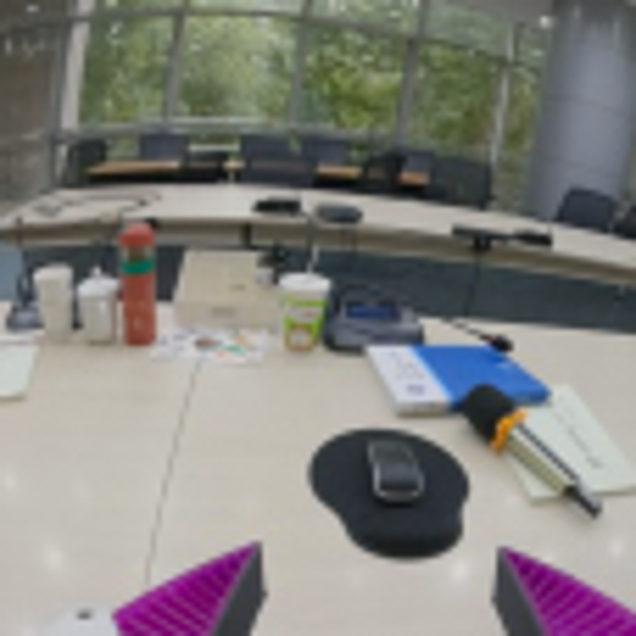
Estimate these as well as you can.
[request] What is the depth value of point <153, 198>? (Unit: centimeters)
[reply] Maybe 237.9cm.
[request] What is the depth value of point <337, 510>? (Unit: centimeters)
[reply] Maybe 54.3cm.
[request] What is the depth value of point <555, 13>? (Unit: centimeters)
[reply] Maybe 368.4cm.
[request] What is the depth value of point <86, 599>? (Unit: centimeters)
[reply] Maybe 38.7cm.
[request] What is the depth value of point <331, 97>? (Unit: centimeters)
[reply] Maybe 536.3cm.
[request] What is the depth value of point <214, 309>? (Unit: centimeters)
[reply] Maybe 98.3cm.
